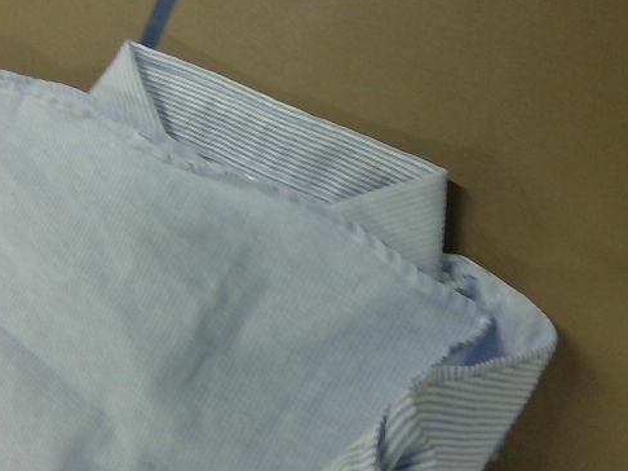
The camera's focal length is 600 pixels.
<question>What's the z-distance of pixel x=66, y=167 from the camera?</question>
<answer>304 mm</answer>
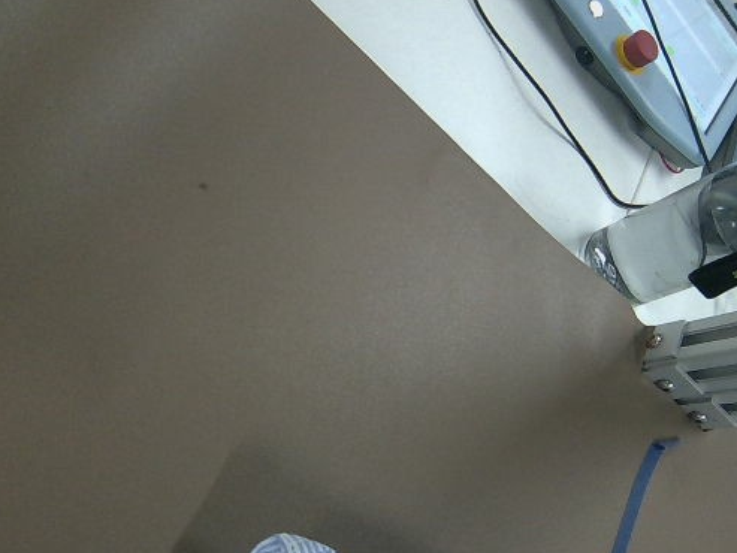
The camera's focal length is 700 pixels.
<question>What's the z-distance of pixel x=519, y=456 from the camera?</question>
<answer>337 mm</answer>
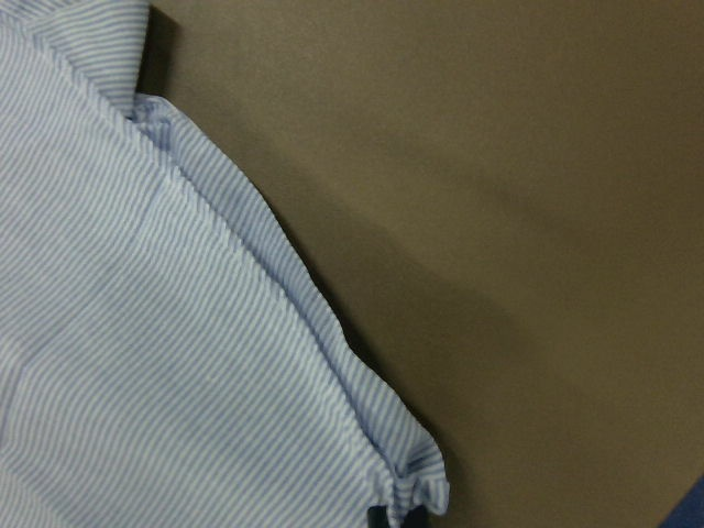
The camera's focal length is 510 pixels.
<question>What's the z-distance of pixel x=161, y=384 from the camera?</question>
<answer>176 mm</answer>
